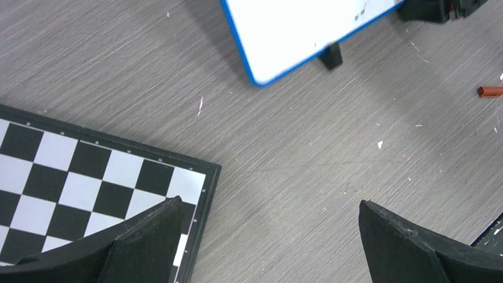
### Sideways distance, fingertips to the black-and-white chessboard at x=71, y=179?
Left: 21.9cm

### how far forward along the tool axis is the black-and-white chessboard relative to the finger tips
11.8cm

